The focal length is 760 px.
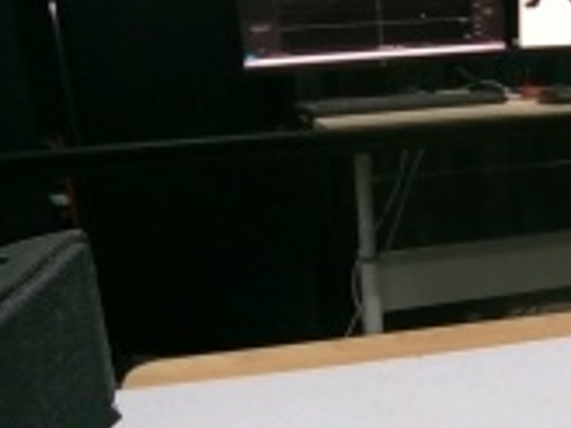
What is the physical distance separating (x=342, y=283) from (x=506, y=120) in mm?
1177

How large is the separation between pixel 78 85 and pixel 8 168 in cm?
111.6

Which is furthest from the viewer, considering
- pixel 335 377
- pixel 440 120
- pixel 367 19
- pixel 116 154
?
pixel 367 19

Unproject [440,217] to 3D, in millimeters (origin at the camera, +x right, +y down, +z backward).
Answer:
(505, 10, -2429)

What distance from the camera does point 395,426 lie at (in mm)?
401

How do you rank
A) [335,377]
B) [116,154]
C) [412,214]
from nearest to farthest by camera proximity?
[335,377] → [116,154] → [412,214]

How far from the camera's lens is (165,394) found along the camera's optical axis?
1.587ft

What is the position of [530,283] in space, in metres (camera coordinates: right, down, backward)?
(0.681, 0.191, -2.021)

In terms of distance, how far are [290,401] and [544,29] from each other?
1642mm

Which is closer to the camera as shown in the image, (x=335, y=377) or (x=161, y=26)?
(x=335, y=377)

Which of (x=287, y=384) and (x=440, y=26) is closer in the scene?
(x=287, y=384)

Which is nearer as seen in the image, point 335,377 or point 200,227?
point 335,377

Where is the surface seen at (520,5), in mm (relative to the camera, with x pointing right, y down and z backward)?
(578, -515, -1840)

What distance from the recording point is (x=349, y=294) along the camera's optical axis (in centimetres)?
230.0

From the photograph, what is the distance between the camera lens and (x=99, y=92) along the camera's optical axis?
86.04 inches

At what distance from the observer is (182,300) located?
2225 millimetres

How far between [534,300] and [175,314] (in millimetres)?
1079

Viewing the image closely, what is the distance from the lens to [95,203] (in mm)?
2194

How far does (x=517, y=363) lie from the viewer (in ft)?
1.532

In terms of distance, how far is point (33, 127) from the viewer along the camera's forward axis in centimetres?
154.4

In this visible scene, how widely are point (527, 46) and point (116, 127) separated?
3.659 ft

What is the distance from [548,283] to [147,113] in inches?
46.83

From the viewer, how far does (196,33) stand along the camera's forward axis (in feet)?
6.875
